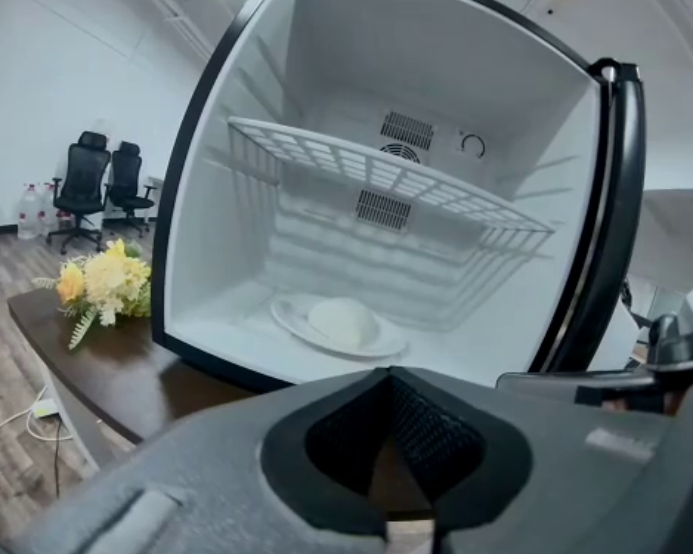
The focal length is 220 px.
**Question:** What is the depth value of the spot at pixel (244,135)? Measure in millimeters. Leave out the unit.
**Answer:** 219

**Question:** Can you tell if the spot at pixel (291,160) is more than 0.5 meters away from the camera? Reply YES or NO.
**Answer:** NO.

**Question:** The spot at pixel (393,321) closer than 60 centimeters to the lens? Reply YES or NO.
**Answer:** YES.

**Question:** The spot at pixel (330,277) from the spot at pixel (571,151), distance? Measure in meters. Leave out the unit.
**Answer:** 0.398

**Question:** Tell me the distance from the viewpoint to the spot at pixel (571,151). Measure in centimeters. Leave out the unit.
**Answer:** 15.0

